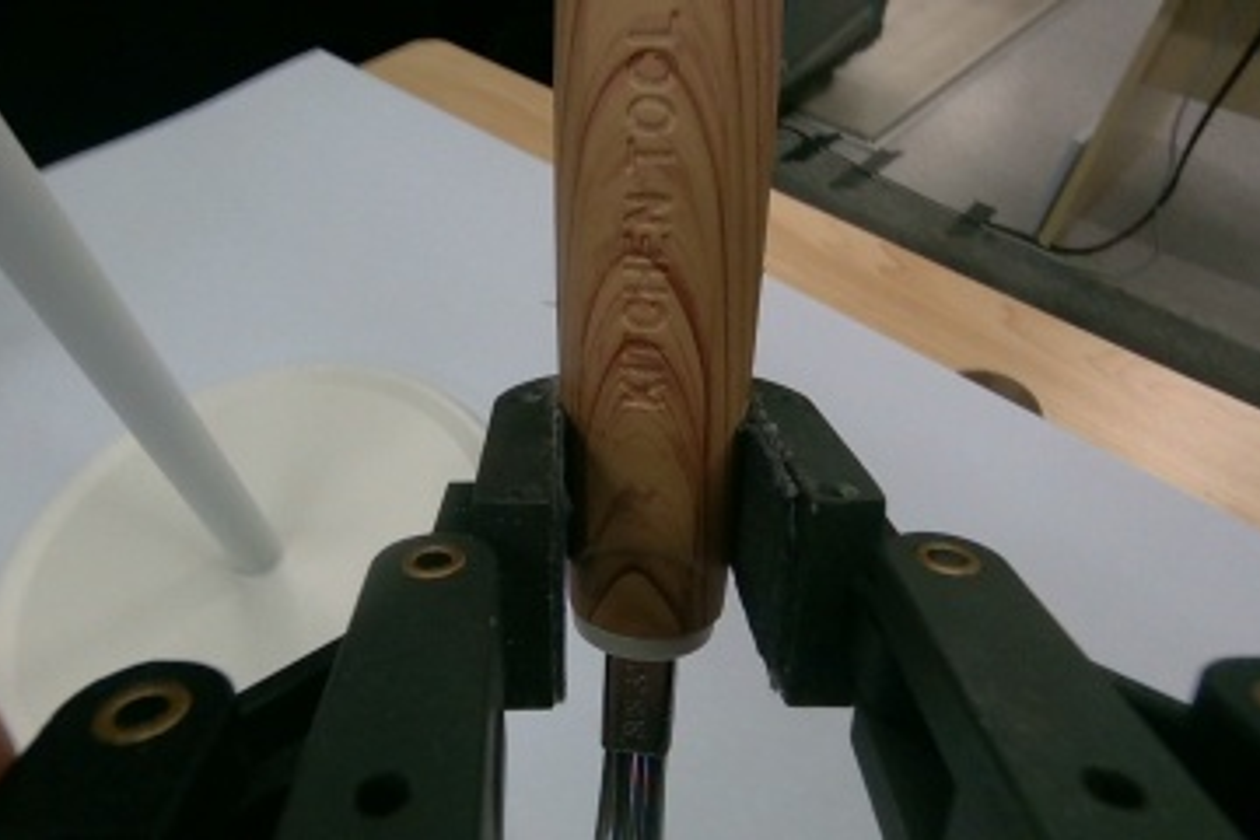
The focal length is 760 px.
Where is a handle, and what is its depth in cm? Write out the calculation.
Pixel: (666, 330)
Edges: (557, 322), (752, 331)
Size in pixels = √((752 − 557)² + (331 − 322)²) = 195 px
Actual size ≈ 2.3 cm
Distance = focal length × actual size ÷ size in pixels = 760 × 2.3 ÷ 195 = 9.0 cm
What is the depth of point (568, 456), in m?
0.09
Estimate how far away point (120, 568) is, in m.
0.30
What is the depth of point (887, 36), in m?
2.08
